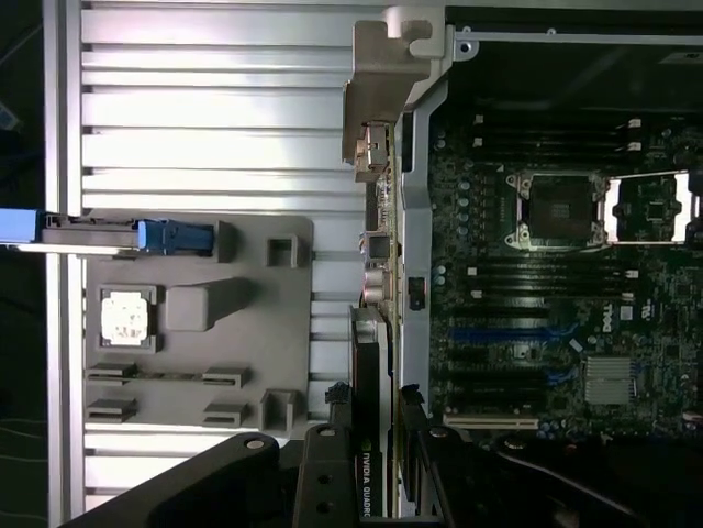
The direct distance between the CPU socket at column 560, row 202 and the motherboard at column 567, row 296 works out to 8.8 centimetres.
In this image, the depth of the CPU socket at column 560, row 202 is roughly 40.1 centimetres.
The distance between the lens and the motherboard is 40.2 centimetres.
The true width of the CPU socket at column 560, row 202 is 8.2 centimetres.
